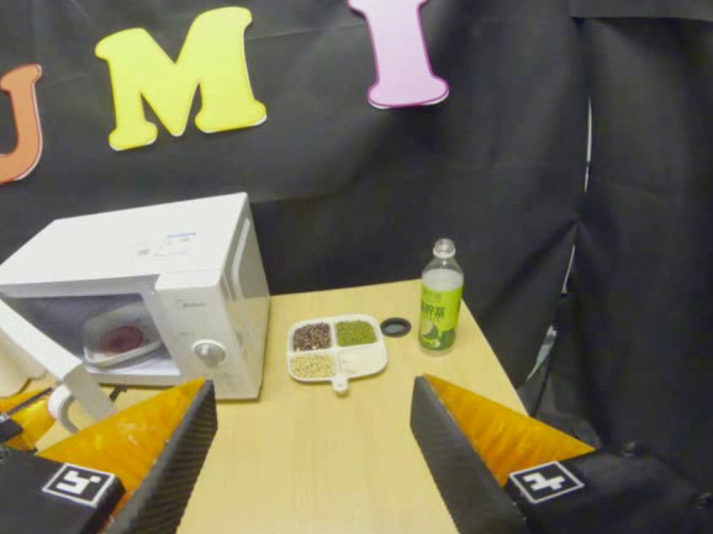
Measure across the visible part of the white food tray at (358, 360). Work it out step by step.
Physical size ≈ 16.1 cm
Edges: (286, 353), (386, 353)
Apparent size = 386 − 286 = 100 px
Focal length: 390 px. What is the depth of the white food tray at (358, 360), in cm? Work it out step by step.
Depth = focal length × physical size / apparent size = 390 × 16.1 / 100 = 62.8 cm
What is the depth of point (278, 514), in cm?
34.5
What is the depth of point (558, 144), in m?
0.75
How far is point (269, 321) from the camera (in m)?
0.73
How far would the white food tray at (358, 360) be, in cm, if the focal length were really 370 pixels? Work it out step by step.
Depth = focal length × physical size / apparent size = 370 × 16.1 / 100 = 59.6 cm
